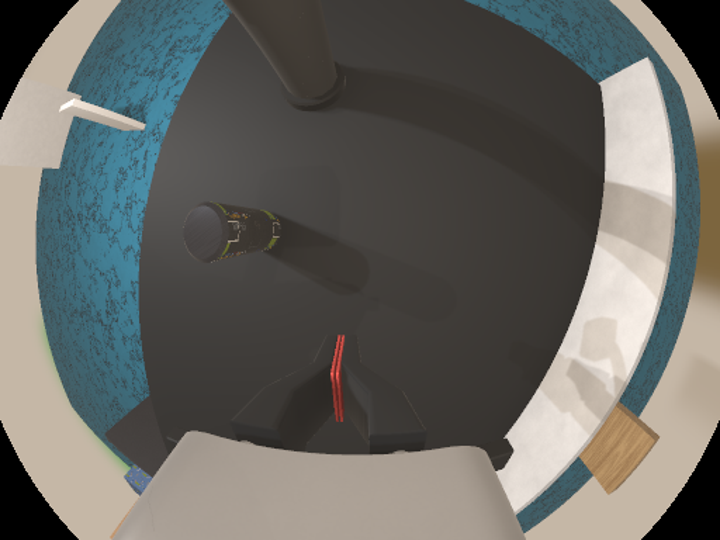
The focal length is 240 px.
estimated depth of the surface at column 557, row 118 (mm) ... 255
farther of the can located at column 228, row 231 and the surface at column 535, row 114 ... surface at column 535, row 114
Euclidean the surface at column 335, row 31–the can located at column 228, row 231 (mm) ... 358
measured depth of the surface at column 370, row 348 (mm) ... 326
